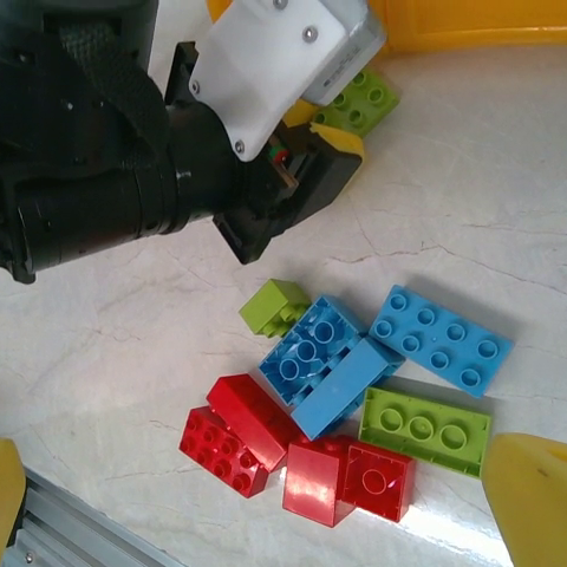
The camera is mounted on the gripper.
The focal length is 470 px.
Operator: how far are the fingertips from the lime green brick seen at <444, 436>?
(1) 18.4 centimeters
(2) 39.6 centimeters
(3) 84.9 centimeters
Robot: 1
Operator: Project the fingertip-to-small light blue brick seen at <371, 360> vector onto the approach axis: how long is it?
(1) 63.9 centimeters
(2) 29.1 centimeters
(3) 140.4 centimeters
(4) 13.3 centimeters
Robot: 4
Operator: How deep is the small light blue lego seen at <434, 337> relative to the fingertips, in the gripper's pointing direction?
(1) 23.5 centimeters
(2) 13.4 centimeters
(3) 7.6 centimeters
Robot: 2
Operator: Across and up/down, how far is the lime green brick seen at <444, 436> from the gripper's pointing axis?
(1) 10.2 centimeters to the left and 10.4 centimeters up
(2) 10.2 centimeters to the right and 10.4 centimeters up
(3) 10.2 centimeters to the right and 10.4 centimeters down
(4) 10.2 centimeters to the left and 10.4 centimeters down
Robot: 3
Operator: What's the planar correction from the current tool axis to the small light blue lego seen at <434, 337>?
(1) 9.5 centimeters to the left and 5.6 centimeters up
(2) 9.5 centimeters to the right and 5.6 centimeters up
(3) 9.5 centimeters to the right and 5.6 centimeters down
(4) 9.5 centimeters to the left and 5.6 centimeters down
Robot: 3
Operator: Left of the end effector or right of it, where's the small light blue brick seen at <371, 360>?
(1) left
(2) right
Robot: 2
